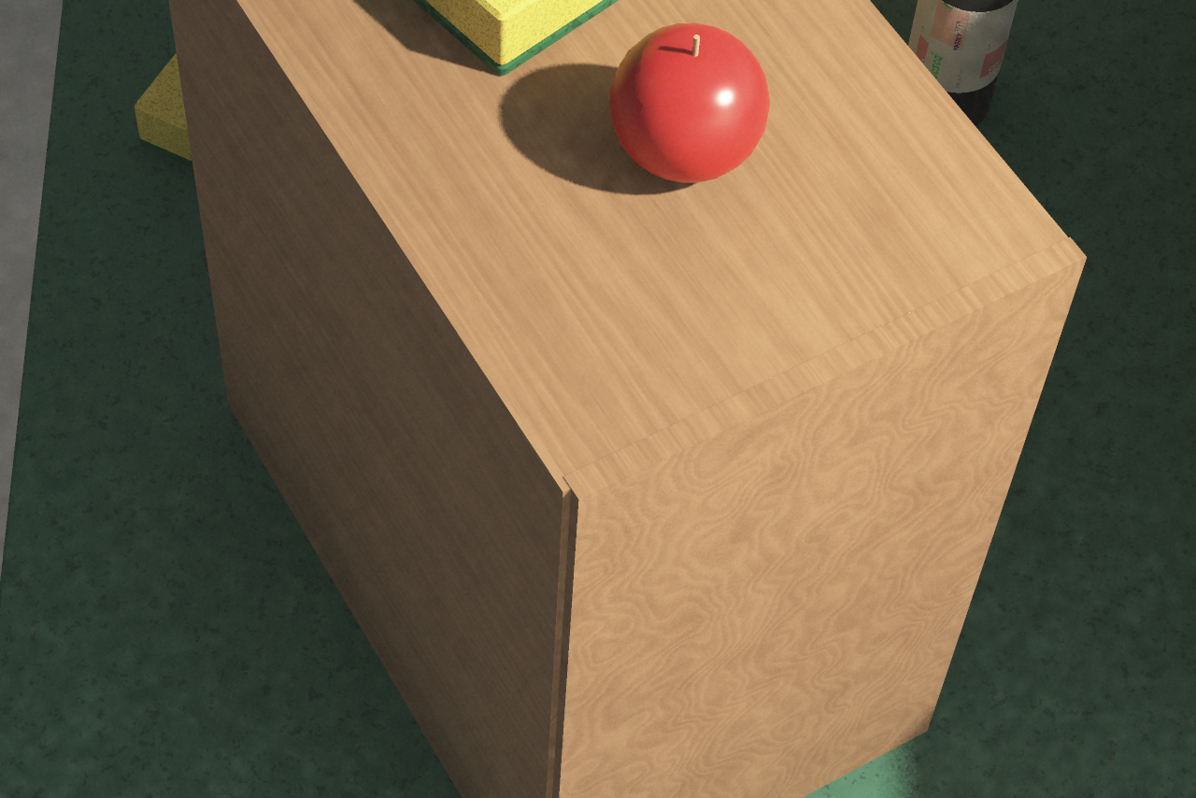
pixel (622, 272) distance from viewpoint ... 1.02 metres
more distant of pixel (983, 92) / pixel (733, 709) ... pixel (983, 92)
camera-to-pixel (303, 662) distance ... 1.41 metres
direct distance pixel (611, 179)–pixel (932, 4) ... 0.56 metres
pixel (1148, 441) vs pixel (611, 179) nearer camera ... pixel (611, 179)
